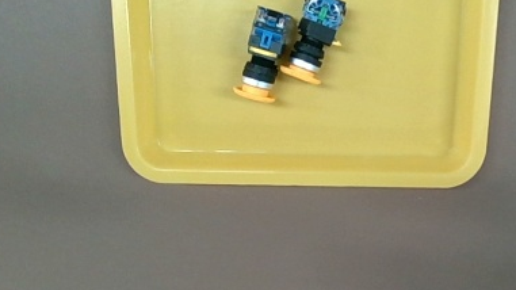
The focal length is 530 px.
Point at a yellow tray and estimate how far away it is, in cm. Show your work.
Location: (438, 6)
Endpoints: (113, 25), (496, 33)
Span in the image = sqrt((496 - 113)**2 + (33 - 25)**2) = 383 px
Physical span ~ 33.4 cm
Depth = focal length * physical span / span in the image = 530 * 33.4 / 383 = 46.2 cm
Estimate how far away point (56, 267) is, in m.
0.533
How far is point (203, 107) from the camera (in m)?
0.498
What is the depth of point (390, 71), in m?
0.491
